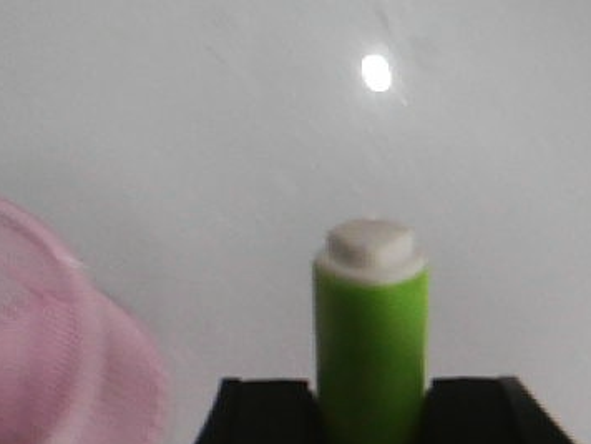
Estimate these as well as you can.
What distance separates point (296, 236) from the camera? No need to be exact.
~34 centimeters
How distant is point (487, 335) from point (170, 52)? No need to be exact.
~19 centimeters
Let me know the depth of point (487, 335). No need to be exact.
~32 centimeters
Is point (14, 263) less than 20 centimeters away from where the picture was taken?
no
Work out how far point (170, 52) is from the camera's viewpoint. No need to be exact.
~37 centimeters
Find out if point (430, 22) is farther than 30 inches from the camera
no
